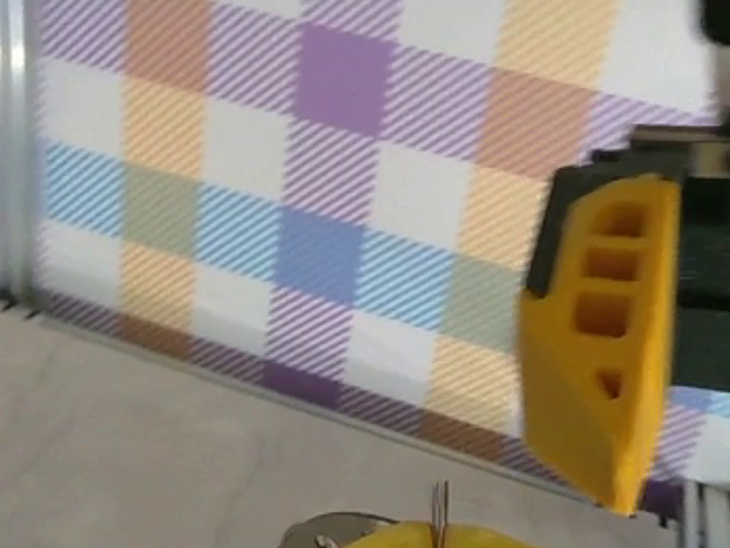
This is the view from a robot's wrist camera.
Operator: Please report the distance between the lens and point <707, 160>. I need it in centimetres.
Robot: around 17.6 cm
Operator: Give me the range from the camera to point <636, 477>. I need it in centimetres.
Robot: around 12.7 cm
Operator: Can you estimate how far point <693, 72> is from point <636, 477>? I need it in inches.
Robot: around 23.0 in
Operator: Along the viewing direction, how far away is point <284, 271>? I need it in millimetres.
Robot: around 841 mm
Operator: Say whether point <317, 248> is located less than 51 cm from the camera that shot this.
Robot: no
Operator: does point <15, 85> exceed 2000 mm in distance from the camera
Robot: no
